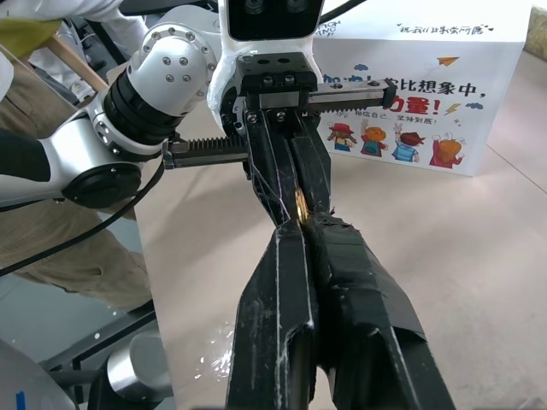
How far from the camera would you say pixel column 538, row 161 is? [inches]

12.2 inches

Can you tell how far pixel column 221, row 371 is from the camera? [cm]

28.2 centimeters

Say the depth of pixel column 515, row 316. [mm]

250 millimeters

